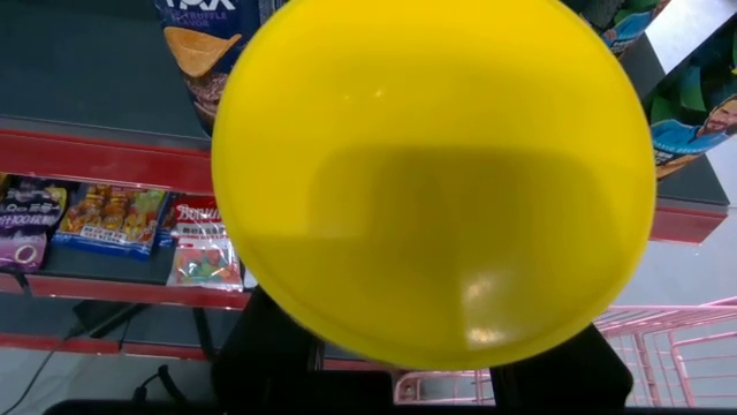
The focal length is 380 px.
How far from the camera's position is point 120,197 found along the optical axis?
2.271 feet

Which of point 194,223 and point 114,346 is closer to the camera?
point 194,223

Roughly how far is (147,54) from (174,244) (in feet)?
1.39

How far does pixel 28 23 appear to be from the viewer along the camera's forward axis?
35.0 centimetres

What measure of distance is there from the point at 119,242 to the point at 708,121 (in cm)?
79.5

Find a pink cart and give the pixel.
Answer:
(679, 345)

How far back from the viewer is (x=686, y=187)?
0.35 meters

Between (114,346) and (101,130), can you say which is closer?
(101,130)

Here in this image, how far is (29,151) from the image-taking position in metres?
0.30

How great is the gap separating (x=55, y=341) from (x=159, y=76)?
3.221 feet

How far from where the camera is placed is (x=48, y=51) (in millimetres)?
338

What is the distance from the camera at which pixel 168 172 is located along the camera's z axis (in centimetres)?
31.2

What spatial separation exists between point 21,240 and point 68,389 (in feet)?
1.79

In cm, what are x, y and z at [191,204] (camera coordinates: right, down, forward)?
(-32.1, -1.5, 69.8)

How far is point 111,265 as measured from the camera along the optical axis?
66.5 centimetres

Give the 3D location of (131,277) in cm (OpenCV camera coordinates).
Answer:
(-40.9, 11.3, 66.1)

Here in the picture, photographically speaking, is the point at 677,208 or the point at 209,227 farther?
the point at 209,227

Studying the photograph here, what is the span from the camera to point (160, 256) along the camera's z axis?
679mm
